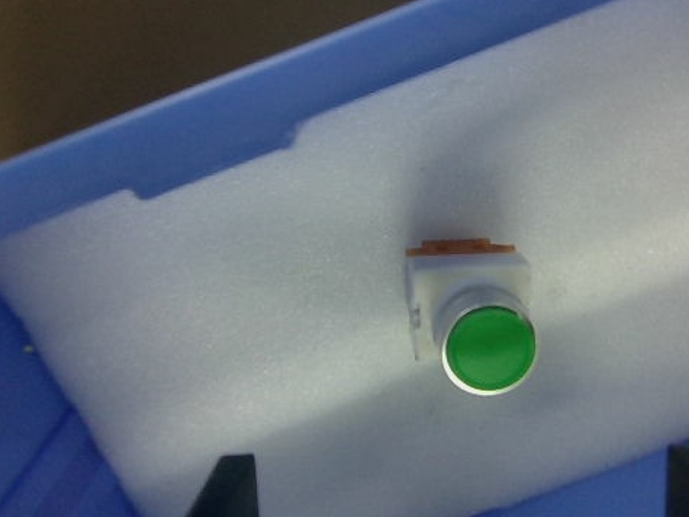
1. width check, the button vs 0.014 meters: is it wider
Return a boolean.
true
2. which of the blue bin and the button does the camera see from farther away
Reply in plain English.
The button is further away.
